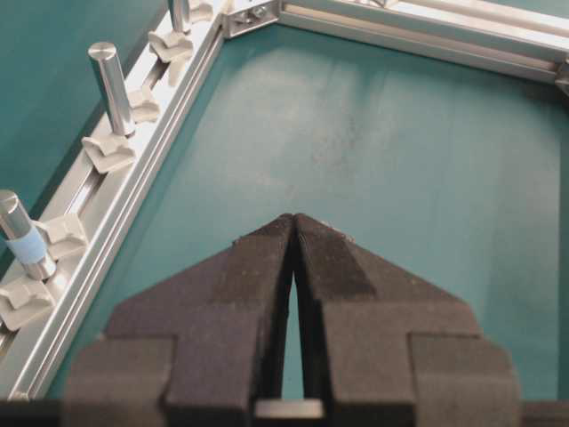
how wide the silver bar at (103, 55) is? I need it in m.
About 0.011m.

